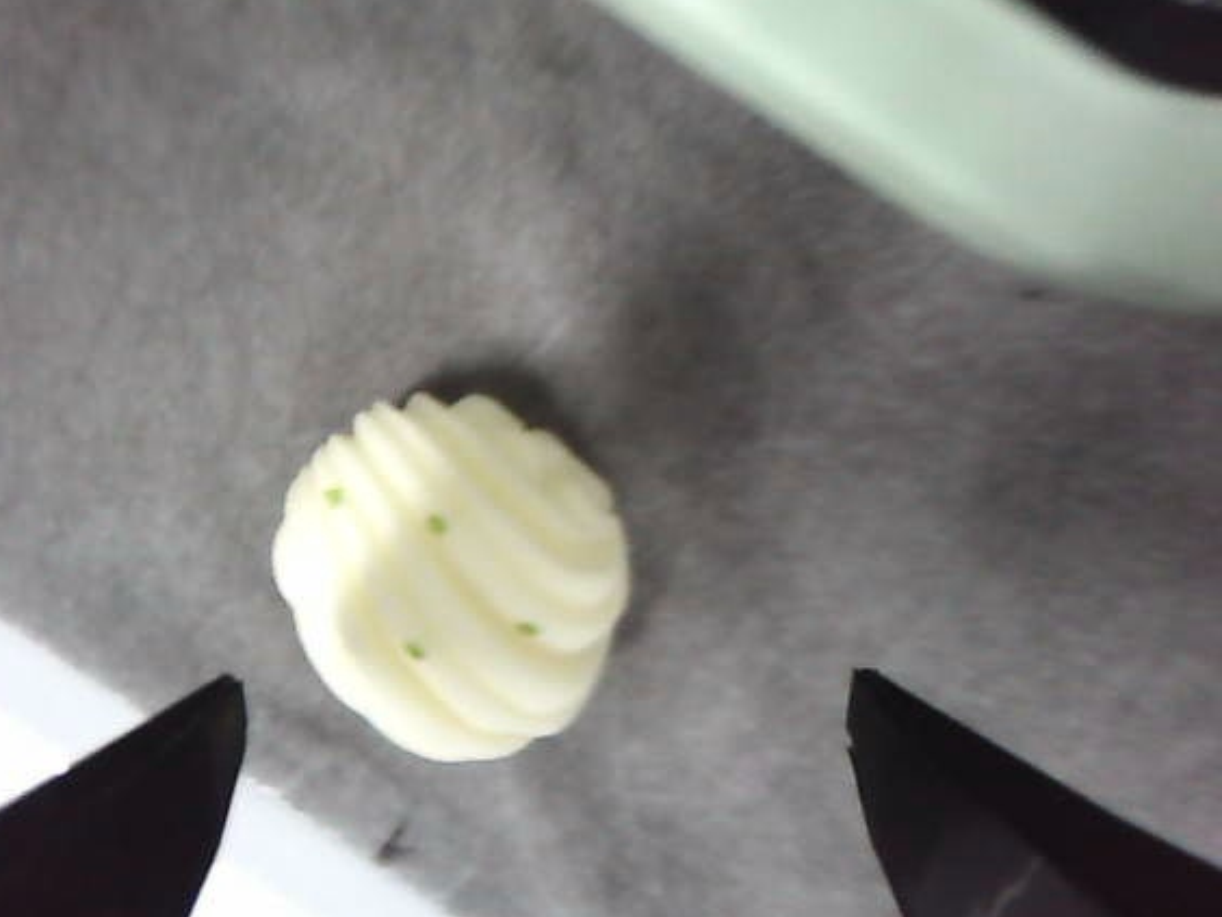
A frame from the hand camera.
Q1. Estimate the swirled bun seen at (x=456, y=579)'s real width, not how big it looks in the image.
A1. about 2.1 in

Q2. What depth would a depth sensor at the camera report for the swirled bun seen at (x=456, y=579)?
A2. about 5.3 in

